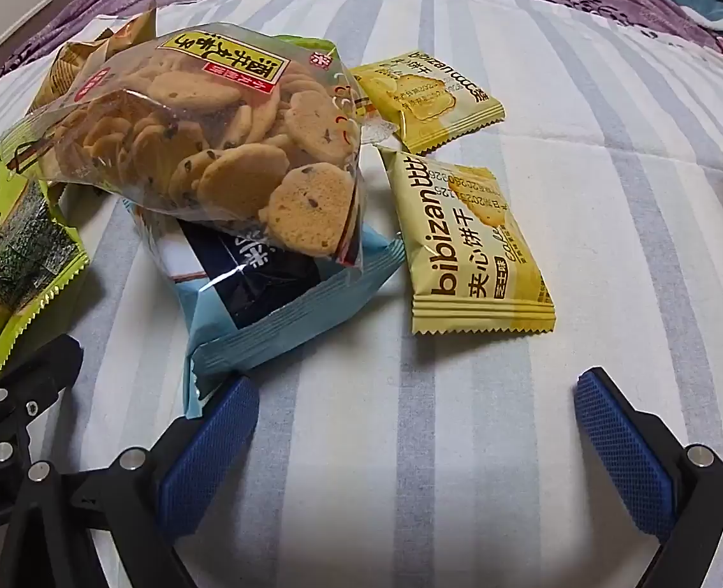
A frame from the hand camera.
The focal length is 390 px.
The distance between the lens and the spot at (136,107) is 7.7 centimetres.
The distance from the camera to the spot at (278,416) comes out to 11.0 centimetres.
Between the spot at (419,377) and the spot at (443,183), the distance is 6.5 centimetres.
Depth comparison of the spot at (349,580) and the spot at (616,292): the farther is the spot at (616,292).
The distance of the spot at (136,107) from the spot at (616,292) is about 15.9 centimetres.
